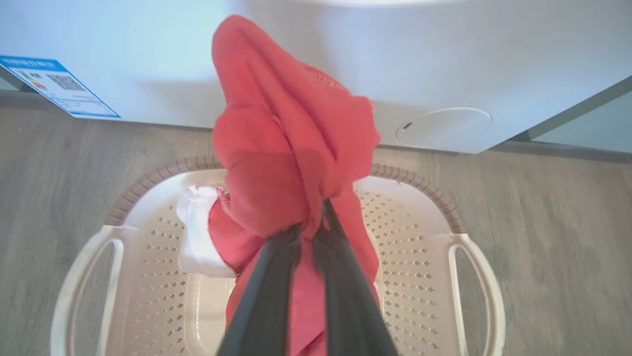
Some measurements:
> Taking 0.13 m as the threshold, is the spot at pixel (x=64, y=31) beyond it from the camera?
Yes.
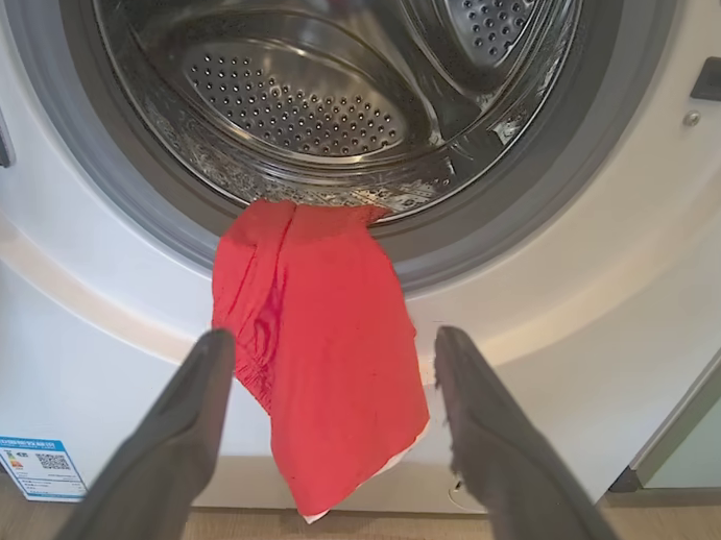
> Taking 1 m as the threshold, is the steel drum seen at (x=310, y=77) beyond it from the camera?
No.
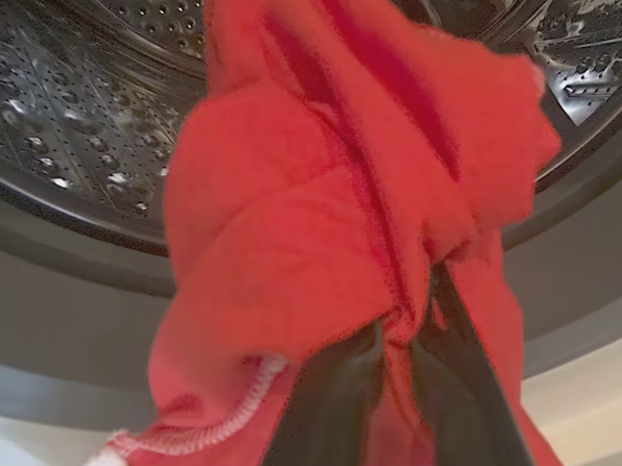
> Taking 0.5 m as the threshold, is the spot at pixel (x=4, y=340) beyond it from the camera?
No.
